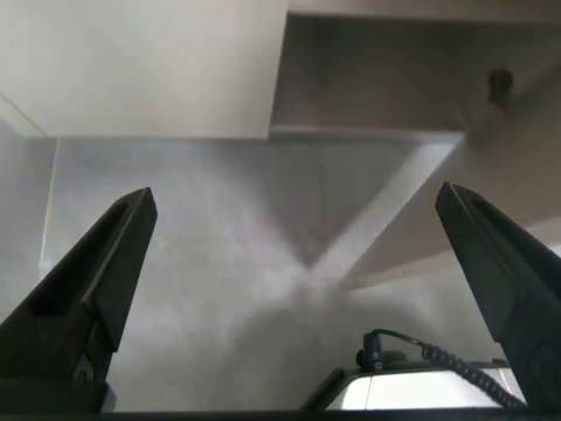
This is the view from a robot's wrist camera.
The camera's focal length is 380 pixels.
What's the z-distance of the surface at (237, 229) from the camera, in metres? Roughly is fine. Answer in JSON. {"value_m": 0.74}
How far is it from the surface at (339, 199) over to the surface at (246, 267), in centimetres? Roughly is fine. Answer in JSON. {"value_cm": 23}
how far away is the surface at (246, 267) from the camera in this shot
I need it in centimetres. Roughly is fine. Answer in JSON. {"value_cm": 72}
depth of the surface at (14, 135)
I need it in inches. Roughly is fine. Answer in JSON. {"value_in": 24}
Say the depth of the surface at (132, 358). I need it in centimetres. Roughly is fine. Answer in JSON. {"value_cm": 67}
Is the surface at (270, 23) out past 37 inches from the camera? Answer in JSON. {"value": false}
